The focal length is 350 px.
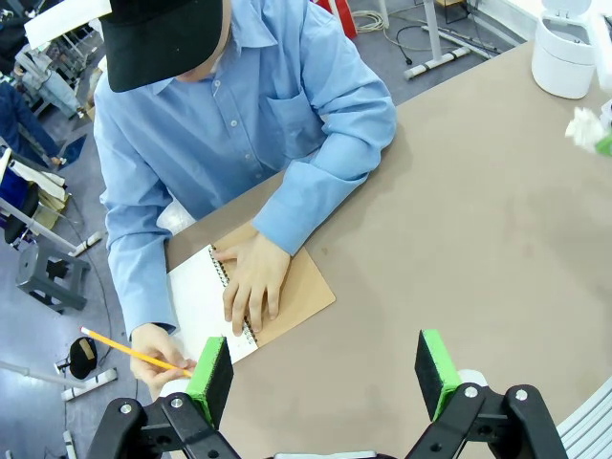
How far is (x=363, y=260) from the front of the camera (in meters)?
0.51

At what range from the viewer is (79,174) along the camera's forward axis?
2.53 m

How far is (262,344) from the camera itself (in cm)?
49.3

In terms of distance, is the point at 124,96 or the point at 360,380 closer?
the point at 360,380

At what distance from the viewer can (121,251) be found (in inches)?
22.13

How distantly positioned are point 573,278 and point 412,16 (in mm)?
2529

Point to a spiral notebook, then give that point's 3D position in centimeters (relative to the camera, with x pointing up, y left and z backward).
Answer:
(297, 292), at (-8.9, 0.9, -51.4)

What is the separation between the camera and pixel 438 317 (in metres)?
0.44

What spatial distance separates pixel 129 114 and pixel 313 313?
1.410 feet

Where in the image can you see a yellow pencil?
(129, 353)

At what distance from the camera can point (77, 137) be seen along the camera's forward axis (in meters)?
2.86

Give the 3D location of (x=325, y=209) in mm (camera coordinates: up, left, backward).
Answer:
(34, -33, -521)

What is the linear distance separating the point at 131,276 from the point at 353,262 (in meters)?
0.37

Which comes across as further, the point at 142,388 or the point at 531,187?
the point at 142,388

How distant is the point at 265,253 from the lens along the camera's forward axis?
20.14 inches

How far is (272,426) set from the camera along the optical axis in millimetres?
435

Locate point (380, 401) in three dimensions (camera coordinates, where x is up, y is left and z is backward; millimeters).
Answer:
(-221, -100, -411)

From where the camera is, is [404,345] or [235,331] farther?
[235,331]

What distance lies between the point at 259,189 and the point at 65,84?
11.271ft
